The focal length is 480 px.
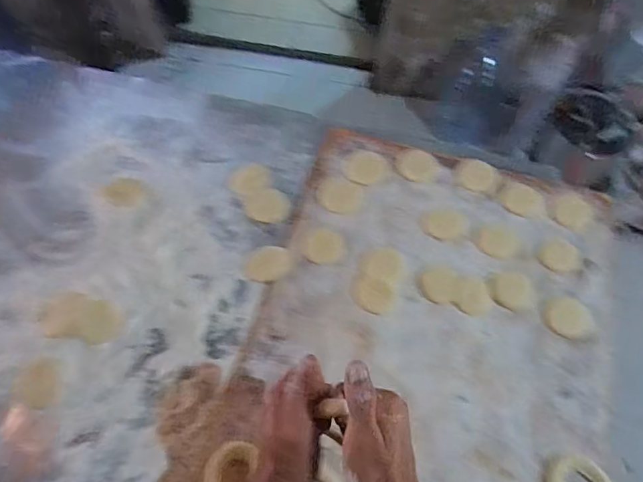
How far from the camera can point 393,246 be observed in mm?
618

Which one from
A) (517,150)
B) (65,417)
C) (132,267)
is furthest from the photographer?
(517,150)

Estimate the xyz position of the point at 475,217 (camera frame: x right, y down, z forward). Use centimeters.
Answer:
(20.9, -3.2, 64.0)

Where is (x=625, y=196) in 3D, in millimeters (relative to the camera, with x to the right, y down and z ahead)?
(1121, -163, 1719)

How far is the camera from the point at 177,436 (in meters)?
0.515

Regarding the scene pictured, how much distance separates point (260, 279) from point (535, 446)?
0.363 m

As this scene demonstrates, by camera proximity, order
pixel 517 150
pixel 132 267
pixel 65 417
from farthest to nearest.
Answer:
pixel 517 150, pixel 132 267, pixel 65 417

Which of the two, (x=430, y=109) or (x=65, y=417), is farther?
(x=430, y=109)

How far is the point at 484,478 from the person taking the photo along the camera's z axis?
1.590 feet

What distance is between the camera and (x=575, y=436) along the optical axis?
50.7 cm

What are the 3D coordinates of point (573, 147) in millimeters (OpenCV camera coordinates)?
(882, -328, 1638)

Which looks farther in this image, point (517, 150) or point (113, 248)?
point (517, 150)

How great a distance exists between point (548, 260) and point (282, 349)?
0.357 meters

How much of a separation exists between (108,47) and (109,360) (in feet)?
5.055

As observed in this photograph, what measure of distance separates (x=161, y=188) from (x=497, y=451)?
527 mm

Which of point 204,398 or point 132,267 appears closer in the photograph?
point 204,398

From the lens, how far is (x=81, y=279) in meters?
0.596

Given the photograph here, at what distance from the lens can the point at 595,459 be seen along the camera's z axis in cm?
49.2

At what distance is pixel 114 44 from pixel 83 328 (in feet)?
4.976

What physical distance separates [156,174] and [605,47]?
4.734 feet

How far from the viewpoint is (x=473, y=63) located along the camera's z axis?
5.605ft

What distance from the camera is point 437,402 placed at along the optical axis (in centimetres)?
53.1

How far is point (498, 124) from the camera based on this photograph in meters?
1.755
